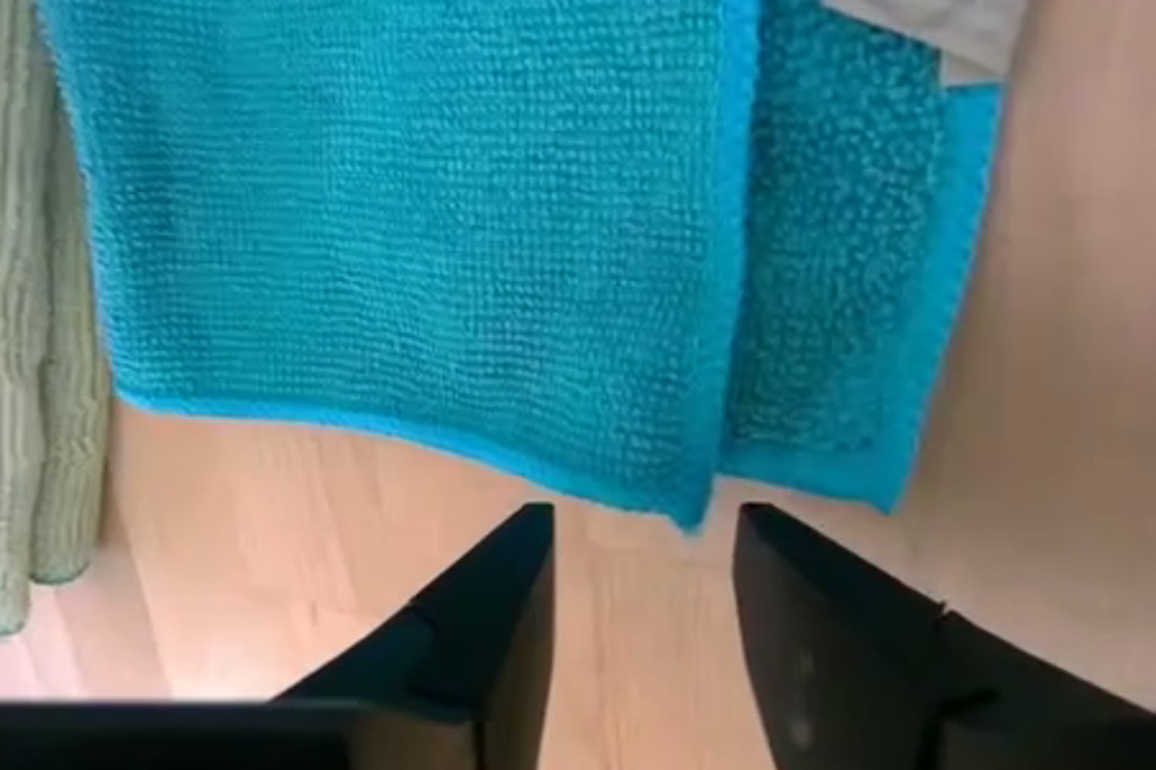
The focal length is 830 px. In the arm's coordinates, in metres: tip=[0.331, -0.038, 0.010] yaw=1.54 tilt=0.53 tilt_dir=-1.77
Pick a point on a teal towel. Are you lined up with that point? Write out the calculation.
Teal towel: at (446, 162)
Going straight down, the gripper lands at: (682, 526)
Error right in the picture ≈ -0.038 m
Error up in the picture ≈ 0.051 m
Picture right, in the arm's axes = (cos(yaw), sin(yaw)) = (cos(1.54), sin(1.54)) = (0.031, 1.000)
Picture up, in the arm's axes = (-sin(yaw), cos(yaw)) = (-1.000, 0.031)
Move = error right × picture right + error up × picture up = -0.038 × (0.031, 1.000) + 0.051 × (-1.000, 0.031) = (-0.052, -0.036) m
Target = tip + move = (0.331, -0.038) + (-0.052, -0.036) = (0.279, -0.074) m
Distance to move = √((-0.052)² + (-0.036)²) = 0.063 m
Lined up (within 0.02 m)? 0.063 ≥ 0.02, so no
